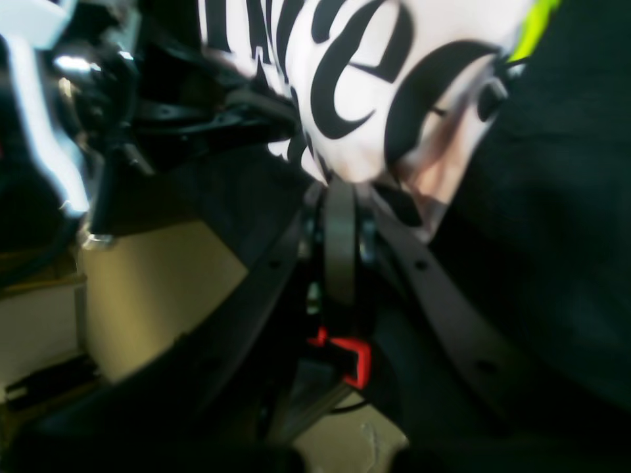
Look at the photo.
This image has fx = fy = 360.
**Report the depth value at the T-shirt seen at (373, 79). Measure in cm. Answer in JSON.**
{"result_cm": 17.6}

**Distance of the point at (468, 347) from the lens? Measure in cm. Answer in JSON.**
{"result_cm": 5.9}

**Need depth of the point at (286, 145) from the camera. Measure in cm. Answer in JSON.**
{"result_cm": 23.6}

**If I drew a straight line from the point at (432, 175) to the T-shirt seen at (373, 79), how long would it be? Measure in cm. Answer in JSON.**
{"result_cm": 5.6}

**What distance is the point at (610, 376) from the camera at? Measure in cm. Answer in JSON.**
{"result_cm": 13.5}

**Estimate depth: the point at (503, 130). Measure in cm. Answer in JSON.**
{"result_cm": 14.4}

**Depth to the point at (597, 132), please. Measure in cm. Answer in JSON.**
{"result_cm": 12.2}

**From the camera, how far is the point at (424, 104)? Measure in cm. Answer in JSON.**
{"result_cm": 16.1}

